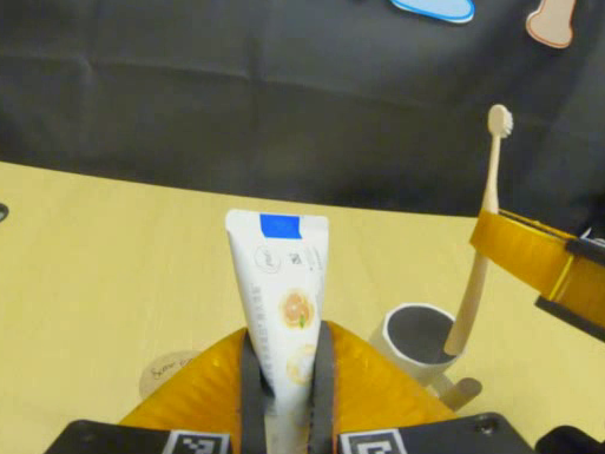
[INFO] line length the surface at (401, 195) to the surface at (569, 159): 0.522 m.
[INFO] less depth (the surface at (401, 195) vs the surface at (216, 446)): The surface at (216, 446).
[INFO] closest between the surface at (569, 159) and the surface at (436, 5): The surface at (436, 5).
